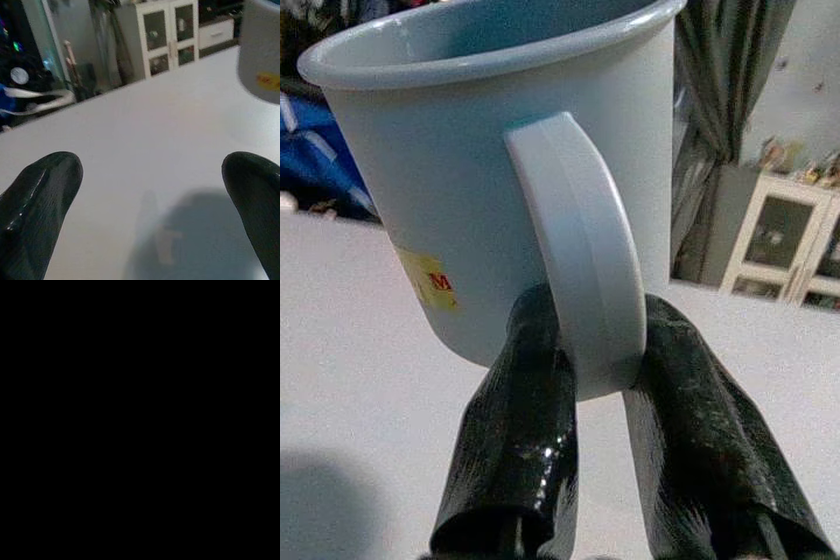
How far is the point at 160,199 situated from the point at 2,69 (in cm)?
79.2

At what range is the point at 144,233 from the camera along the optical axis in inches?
9.18

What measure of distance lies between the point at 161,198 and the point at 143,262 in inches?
3.09

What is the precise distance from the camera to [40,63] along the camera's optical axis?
0.896m

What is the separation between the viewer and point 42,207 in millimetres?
67

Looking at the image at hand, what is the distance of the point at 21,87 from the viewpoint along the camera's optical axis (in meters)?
0.810

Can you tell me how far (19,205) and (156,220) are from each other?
20.1 cm

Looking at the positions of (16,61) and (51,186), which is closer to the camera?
(51,186)

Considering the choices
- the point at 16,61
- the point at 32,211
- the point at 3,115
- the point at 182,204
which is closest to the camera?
the point at 32,211

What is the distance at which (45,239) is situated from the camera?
0.231 feet

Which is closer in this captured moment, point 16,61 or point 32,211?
point 32,211

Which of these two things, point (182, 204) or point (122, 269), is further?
point (182, 204)

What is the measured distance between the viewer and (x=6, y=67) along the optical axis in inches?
31.85

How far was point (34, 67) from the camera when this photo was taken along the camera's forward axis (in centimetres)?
85.8

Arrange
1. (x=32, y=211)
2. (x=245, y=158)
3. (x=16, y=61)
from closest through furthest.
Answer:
1. (x=32, y=211)
2. (x=245, y=158)
3. (x=16, y=61)

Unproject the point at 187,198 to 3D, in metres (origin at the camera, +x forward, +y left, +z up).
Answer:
(0.265, -0.053, -0.065)

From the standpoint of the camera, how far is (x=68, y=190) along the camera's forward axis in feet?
0.297

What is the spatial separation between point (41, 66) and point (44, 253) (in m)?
0.945

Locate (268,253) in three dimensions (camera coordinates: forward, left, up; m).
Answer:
(0.077, -0.041, -0.037)

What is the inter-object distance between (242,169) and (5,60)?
3.038 ft

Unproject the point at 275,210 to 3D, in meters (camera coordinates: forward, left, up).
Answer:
(0.072, -0.040, -0.021)

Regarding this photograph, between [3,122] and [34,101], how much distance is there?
0.371 ft

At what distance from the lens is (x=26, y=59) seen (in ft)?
2.776
